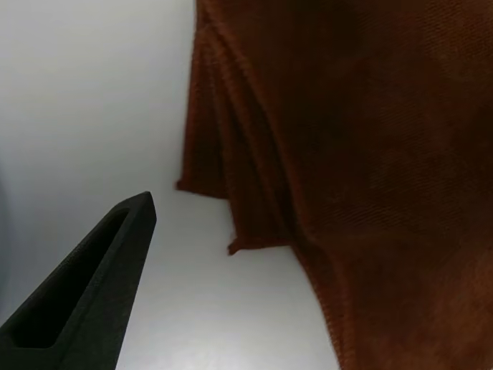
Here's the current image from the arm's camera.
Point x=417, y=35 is 0.03 meters above the work surface.
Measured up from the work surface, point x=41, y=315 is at 0.13 meters.
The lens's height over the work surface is 0.21 meters.
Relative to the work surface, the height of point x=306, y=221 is 0.02 meters.
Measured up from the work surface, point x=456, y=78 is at 0.04 meters.
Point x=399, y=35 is 0.03 meters above the work surface.
